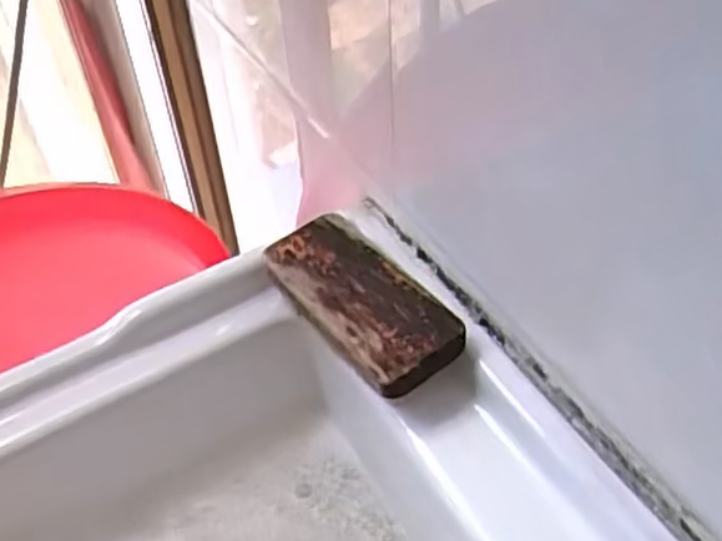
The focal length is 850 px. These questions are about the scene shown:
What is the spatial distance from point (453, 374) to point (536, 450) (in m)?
0.065

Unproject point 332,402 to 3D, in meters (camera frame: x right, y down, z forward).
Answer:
(-0.020, 0.093, 0.604)

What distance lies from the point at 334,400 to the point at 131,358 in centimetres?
14.6

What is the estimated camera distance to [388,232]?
568 millimetres

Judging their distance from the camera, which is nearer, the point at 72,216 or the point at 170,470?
the point at 170,470

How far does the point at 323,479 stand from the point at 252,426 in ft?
0.207

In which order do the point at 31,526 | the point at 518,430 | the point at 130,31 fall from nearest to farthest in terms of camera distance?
the point at 518,430
the point at 31,526
the point at 130,31

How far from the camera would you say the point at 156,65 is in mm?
850

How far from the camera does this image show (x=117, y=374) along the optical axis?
53.4 centimetres

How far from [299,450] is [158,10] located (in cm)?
42.7

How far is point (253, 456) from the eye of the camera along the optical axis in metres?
0.588

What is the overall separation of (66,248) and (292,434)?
0.251 m

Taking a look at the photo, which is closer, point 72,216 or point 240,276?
point 240,276

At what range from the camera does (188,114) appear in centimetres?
90.0

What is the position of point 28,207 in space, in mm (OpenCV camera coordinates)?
(-258, -49, 665)

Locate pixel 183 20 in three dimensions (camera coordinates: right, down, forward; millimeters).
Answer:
(-163, -230, 786)

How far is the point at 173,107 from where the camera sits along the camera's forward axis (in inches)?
35.41

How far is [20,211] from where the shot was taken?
0.661 metres

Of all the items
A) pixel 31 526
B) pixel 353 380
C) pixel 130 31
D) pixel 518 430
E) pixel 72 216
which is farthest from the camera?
pixel 130 31

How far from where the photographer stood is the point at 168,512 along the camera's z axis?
56.5 centimetres

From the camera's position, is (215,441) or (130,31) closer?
(215,441)

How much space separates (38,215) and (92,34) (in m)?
0.178

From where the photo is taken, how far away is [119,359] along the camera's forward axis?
1.769ft
